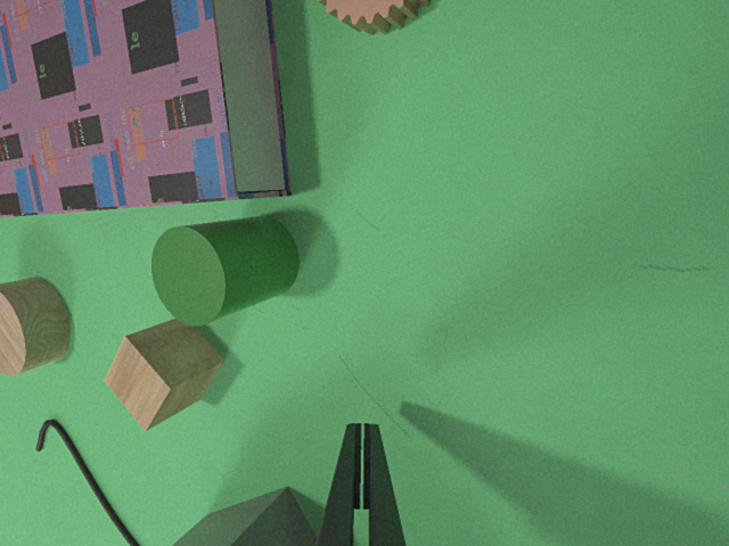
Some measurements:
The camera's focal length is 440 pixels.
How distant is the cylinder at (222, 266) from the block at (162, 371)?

About 2.7in.

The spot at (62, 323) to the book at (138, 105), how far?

Looks like 6.0in.

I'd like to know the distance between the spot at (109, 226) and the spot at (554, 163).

7.7in

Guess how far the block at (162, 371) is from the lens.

6.8in from the camera.

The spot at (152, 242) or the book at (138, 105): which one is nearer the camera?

The book at (138, 105) is the nearer one.

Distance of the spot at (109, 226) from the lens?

8.4in.

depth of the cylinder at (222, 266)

It's 5.2in away.

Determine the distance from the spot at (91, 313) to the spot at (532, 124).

Approximately 9.0in.

